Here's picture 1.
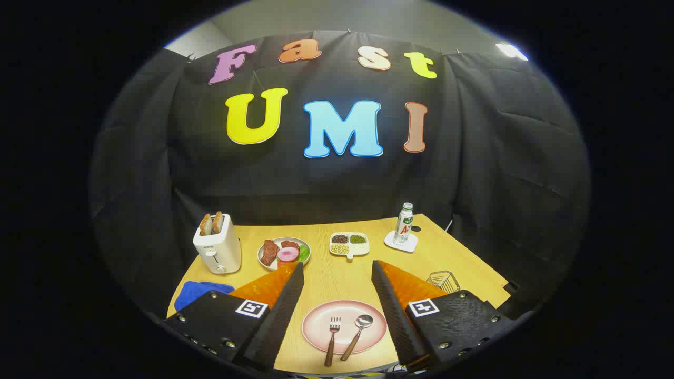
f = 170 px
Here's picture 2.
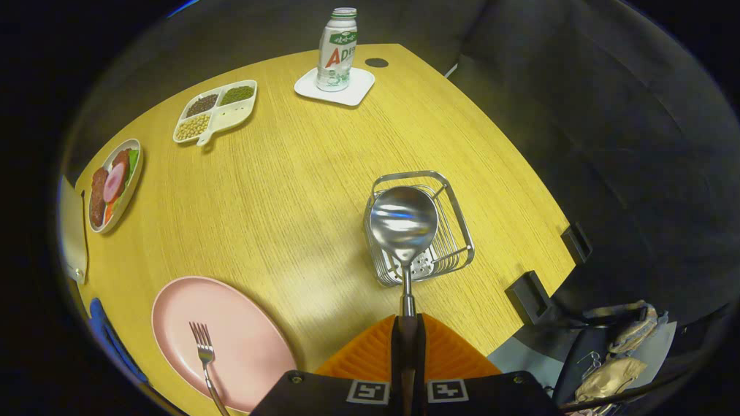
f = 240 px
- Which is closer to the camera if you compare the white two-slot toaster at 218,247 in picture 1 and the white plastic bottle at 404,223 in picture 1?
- The white two-slot toaster
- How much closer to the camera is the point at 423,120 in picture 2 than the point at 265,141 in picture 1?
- 21.5 centimeters
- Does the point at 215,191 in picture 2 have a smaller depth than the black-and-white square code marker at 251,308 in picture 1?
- No
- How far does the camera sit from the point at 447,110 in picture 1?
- 71.1 centimeters
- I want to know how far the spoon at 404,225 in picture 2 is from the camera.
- 14.7 centimeters
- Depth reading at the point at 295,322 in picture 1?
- 28.9 centimeters
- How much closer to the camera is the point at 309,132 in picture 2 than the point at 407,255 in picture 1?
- 22.0 centimeters
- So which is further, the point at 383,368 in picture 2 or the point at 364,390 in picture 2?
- The point at 383,368 in picture 2
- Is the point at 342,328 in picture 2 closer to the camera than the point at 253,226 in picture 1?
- Yes
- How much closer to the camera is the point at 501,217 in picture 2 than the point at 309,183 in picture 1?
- 40.6 centimeters
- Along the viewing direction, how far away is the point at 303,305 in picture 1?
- 34.8 centimeters
